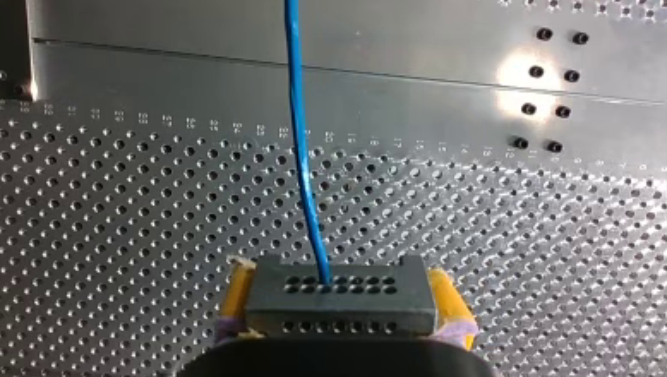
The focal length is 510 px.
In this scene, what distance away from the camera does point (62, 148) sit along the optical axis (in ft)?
1.489

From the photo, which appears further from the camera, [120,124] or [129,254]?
[129,254]

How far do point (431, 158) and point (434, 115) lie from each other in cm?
3.8

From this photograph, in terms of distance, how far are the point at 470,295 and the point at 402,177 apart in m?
0.137

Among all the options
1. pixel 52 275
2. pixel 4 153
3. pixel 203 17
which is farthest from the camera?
pixel 52 275

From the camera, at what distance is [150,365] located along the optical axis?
0.513 meters

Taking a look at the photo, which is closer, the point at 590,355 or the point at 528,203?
the point at 528,203

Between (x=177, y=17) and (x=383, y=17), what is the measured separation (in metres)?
0.166

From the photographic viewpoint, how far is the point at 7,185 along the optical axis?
460 millimetres

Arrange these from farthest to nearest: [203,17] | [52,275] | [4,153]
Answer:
[52,275]
[4,153]
[203,17]

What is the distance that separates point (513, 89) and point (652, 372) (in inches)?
12.96

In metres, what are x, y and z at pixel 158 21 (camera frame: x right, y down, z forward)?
(-0.141, -0.135, 0.424)

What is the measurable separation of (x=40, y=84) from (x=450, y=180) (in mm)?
359

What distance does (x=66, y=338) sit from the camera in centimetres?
50.7

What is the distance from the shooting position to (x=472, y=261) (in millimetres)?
484

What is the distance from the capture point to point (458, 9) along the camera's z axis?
422 mm

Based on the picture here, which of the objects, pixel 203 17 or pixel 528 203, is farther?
pixel 528 203

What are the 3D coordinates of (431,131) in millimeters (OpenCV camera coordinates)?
(85, -50, 450)

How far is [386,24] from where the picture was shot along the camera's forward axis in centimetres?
42.5

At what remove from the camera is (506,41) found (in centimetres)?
42.9

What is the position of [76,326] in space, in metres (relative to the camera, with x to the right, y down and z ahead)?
(-0.249, 0.134, 0.499)

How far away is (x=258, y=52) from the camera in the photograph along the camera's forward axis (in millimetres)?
431

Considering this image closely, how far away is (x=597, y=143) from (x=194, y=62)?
352mm
